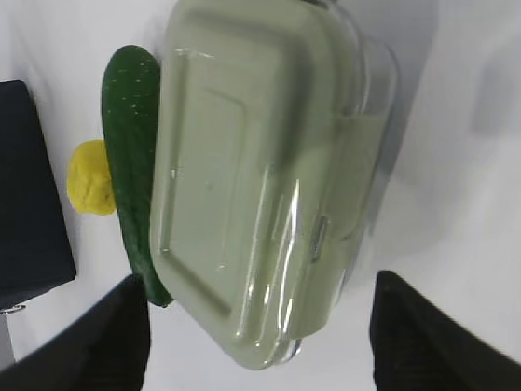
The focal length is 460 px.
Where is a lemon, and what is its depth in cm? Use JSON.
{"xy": [91, 181], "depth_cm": 33.7}
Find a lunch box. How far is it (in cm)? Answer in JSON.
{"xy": [260, 177], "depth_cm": 15.3}
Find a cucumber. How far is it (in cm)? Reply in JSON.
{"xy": [134, 149], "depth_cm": 27.7}
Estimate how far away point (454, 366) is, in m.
0.077
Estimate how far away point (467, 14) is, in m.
0.154
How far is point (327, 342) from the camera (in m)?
0.226
